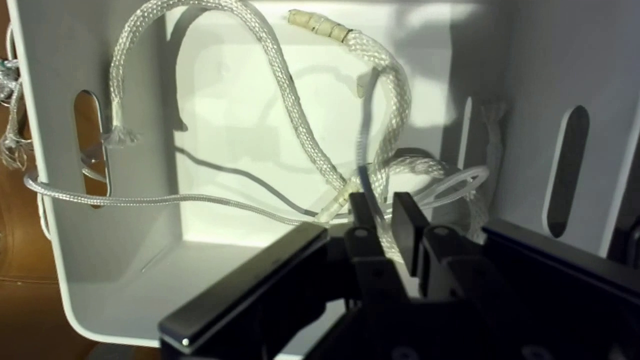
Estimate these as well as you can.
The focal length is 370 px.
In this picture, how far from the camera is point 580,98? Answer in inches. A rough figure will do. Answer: That's 11 inches.
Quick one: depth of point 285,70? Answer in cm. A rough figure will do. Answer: Roughly 37 centimetres from the viewpoint.
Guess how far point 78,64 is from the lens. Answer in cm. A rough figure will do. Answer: About 28 centimetres.
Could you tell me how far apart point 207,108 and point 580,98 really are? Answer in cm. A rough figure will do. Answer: Approximately 34 centimetres.
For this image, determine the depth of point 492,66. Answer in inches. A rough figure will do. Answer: It's 14 inches away.
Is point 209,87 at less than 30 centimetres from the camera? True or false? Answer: false
